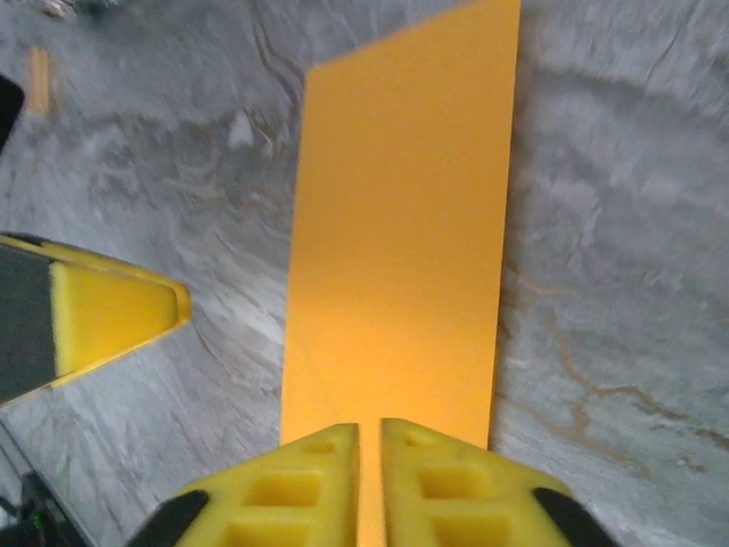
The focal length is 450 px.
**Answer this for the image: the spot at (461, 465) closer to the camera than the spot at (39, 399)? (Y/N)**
Y.

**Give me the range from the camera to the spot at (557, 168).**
Roughly 12.0 centimetres.

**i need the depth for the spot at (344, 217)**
It's roughly 17.3 centimetres from the lens.

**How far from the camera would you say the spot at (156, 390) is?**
The depth is 27.8 centimetres.

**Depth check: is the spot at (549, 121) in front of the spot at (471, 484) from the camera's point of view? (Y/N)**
N.

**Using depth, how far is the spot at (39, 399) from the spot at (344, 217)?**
It's about 46.7 centimetres.

